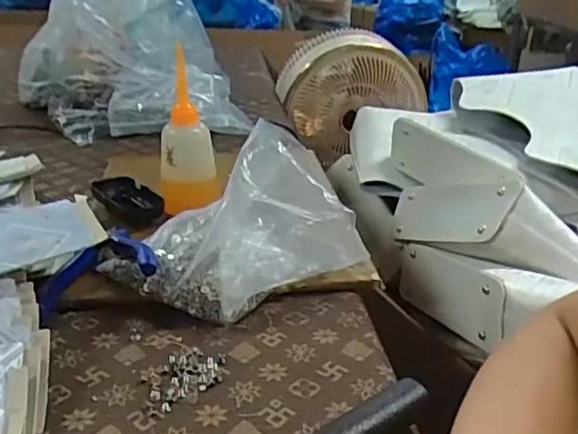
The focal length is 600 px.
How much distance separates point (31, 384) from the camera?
418 millimetres

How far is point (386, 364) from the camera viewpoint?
48.1 centimetres

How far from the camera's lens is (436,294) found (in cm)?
80.2

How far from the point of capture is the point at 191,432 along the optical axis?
1.332ft

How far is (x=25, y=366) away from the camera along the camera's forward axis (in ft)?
1.390

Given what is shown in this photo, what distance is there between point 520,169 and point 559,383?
556 mm

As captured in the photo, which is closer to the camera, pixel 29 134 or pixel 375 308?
pixel 375 308

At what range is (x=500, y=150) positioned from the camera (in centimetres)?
90.1

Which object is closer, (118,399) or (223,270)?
(118,399)

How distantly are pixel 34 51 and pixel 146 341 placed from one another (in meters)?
0.809

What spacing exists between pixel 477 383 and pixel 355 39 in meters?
1.032

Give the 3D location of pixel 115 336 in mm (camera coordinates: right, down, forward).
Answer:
(-149, 102, 507)

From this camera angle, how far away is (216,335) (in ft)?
1.671

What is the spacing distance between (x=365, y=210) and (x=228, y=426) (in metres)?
0.688

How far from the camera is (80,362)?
1.561ft

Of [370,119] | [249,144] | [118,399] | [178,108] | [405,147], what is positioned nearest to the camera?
[118,399]

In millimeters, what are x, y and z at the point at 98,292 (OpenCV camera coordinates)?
(-178, 71, 557)

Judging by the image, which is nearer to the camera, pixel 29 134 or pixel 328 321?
pixel 328 321

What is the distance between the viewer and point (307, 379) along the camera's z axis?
0.459m

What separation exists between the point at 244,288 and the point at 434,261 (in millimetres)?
379

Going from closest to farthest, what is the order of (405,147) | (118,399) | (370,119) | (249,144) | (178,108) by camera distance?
1. (118,399)
2. (249,144)
3. (178,108)
4. (405,147)
5. (370,119)

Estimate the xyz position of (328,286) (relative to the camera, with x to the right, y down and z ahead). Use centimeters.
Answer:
(3.9, 6.7, 57.4)

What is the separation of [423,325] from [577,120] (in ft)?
1.350
